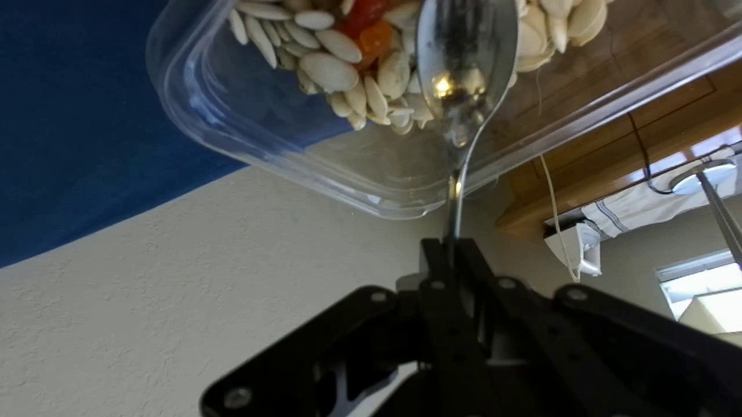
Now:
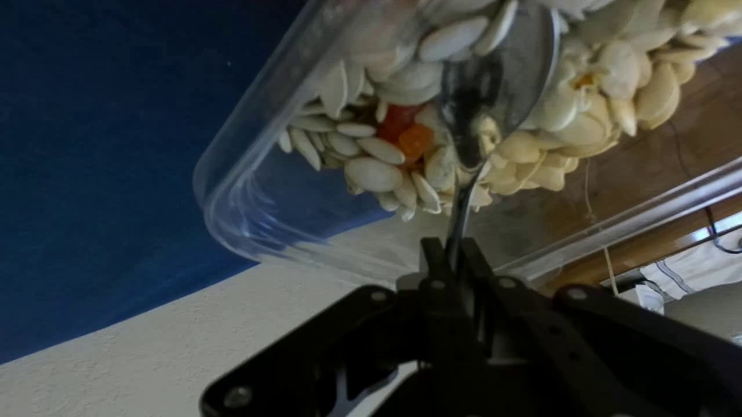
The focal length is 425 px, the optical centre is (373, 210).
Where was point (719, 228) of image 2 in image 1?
[653, 170]
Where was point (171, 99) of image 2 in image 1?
out of view
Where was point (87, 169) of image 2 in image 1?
[15, 70]
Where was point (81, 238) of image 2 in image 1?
[15, 149]
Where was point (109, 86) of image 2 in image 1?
out of view
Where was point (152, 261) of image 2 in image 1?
[95, 177]
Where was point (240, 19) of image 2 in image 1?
out of view
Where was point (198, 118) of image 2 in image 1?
[134, 15]
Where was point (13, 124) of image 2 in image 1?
out of view
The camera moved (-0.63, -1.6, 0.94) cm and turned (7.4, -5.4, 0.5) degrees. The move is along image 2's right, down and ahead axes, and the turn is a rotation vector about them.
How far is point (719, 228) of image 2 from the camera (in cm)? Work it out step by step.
Same point in image 1: (653, 170)
Lens distortion: small
Corrected for the turn = (653, 170) rotated by (-7.4, 5.4, -0.5) degrees = (713, 221)
Disparity in y = 221 − 228 = -7 px, too small to triangulate
Depth ≈ 99.7 cm
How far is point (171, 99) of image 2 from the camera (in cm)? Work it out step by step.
Same point in image 1: out of view, so can't triangulate
Depth ≈ 17.0 cm
